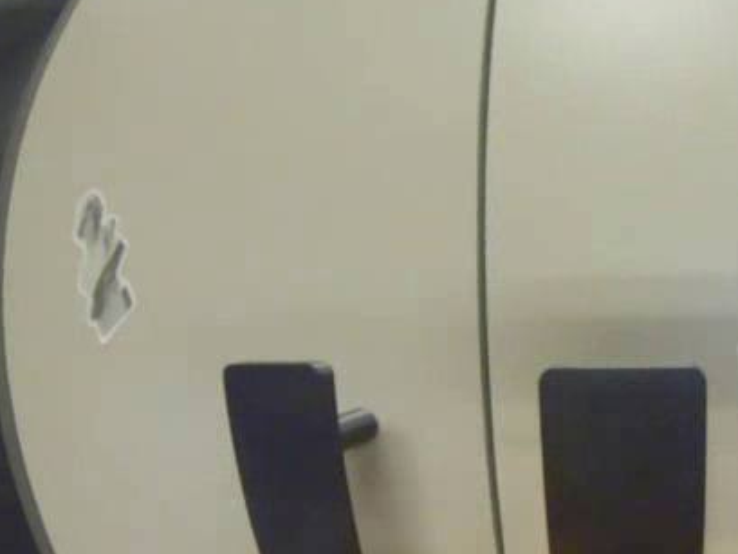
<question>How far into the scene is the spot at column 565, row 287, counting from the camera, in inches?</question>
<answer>Close to 5.0 in.</answer>
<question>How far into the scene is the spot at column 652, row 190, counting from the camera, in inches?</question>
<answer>Close to 4.7 in.</answer>
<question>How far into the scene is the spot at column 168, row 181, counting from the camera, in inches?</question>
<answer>Close to 7.5 in.</answer>
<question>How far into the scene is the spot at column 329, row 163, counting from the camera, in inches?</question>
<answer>Close to 6.4 in.</answer>
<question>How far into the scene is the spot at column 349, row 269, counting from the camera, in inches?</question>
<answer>Close to 6.1 in.</answer>
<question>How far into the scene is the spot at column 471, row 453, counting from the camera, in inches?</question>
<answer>Close to 5.5 in.</answer>
